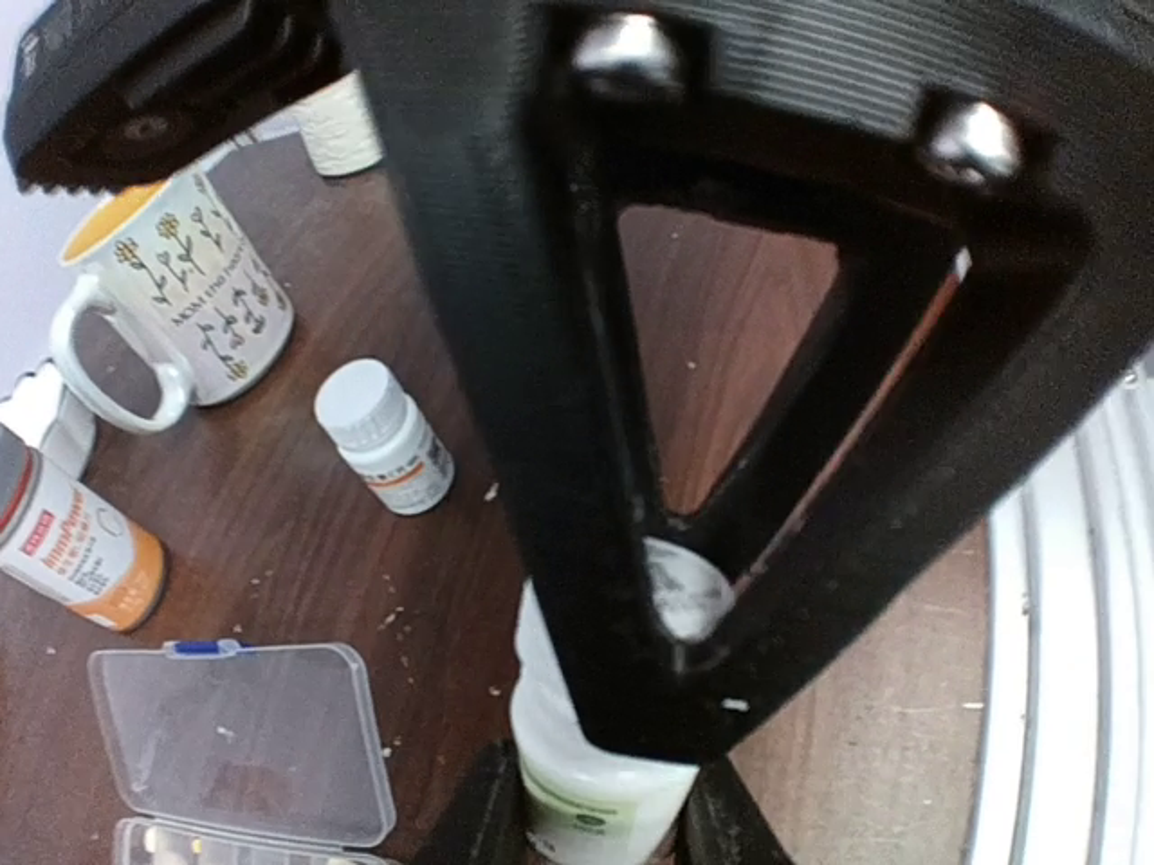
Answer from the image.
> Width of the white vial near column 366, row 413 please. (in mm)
30
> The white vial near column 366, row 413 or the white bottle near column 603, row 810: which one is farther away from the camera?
white vial
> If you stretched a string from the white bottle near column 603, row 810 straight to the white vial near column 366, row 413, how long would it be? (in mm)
150
